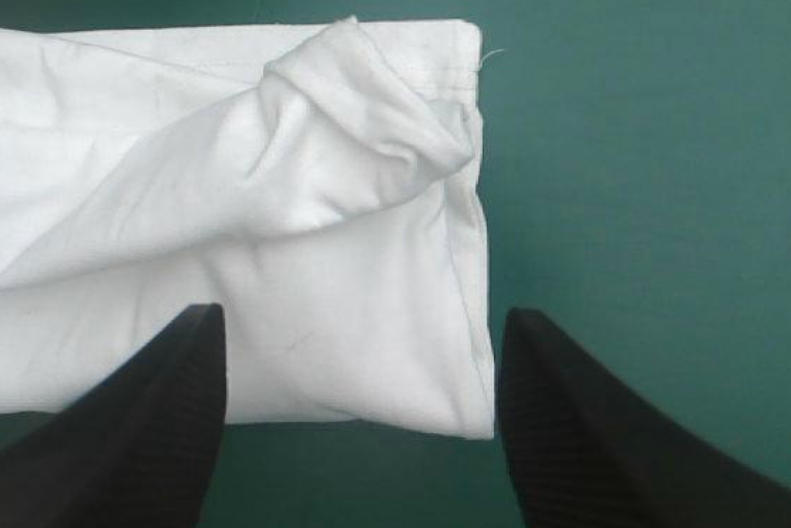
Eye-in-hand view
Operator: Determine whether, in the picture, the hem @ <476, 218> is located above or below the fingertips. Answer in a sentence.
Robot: In the picture, the hem @ <476, 218> is above the fingertips.
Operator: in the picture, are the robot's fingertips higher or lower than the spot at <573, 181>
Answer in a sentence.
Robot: In the picture, the robot's fingertips appear lower than the spot at <573, 181>.
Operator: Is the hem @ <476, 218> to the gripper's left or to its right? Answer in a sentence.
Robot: For alignment with the hem @ <476, 218>, the direction of travel is right.
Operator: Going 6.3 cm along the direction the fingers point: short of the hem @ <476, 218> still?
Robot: yes
